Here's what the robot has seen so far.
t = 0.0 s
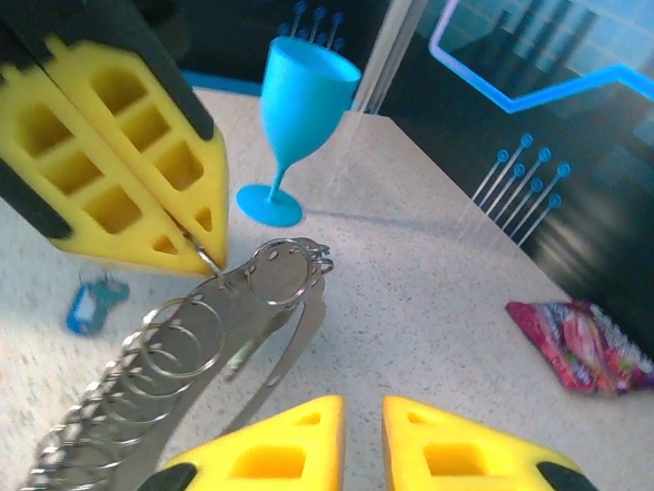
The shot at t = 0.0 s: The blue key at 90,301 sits 31 cm from the camera.
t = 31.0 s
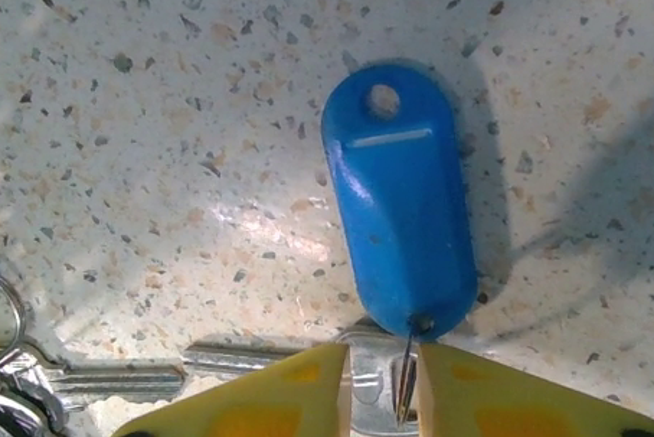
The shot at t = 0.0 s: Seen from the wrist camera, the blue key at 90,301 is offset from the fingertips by 19 cm left.
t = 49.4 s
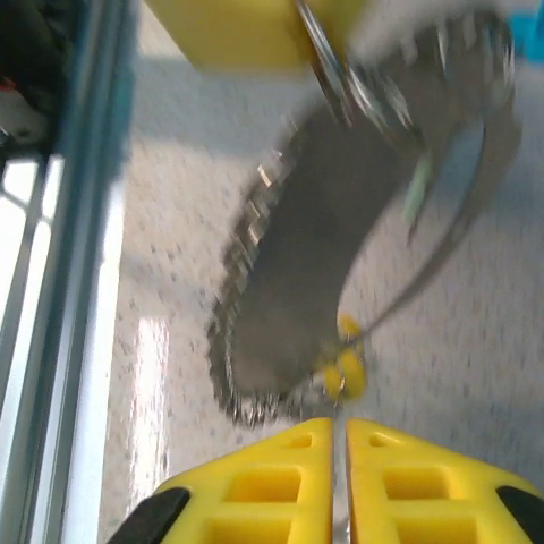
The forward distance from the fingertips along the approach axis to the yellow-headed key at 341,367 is 12 cm.
